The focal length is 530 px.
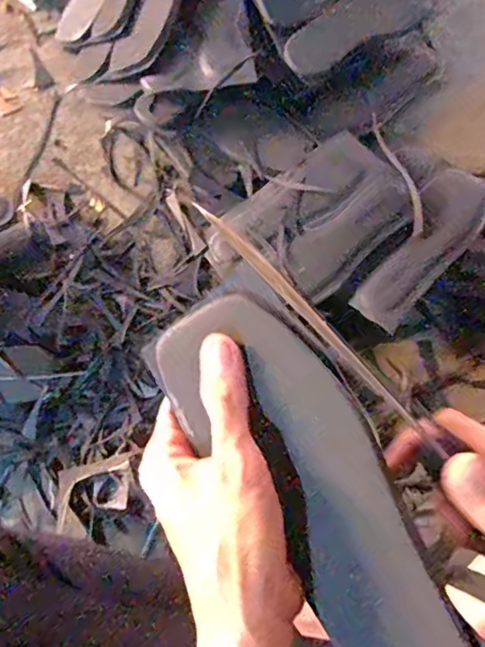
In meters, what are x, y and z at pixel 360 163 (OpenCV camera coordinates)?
(0.156, -0.216, 0.704)

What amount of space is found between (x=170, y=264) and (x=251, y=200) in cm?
14.2

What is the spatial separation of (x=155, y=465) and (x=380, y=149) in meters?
0.57

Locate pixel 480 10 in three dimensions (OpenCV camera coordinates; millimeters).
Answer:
(399, -528, 877)

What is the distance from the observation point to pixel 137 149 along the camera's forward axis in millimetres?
773

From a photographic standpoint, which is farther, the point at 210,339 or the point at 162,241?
the point at 162,241

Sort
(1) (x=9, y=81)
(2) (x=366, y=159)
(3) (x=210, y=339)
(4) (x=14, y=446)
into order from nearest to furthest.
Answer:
(3) (x=210, y=339)
(4) (x=14, y=446)
(2) (x=366, y=159)
(1) (x=9, y=81)

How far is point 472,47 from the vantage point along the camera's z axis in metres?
0.85

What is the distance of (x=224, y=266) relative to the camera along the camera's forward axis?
0.70 metres

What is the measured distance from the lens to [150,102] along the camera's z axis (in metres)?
0.72

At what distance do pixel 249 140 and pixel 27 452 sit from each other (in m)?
0.49

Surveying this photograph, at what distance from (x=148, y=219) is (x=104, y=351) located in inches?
7.90

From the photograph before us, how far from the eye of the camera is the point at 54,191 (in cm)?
75.5

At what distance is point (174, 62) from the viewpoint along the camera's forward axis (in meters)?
0.72

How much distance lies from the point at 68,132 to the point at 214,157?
9.23 inches

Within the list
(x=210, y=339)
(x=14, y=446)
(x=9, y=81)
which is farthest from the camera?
(x=9, y=81)

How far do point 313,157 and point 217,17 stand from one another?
0.763 ft

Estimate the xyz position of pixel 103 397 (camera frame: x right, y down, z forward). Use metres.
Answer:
(-0.174, 0.091, 0.667)

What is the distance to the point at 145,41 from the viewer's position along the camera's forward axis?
738mm

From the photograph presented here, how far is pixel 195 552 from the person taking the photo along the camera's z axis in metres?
0.26

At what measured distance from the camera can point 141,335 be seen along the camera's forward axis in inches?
26.96

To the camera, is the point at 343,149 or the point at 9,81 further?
the point at 9,81
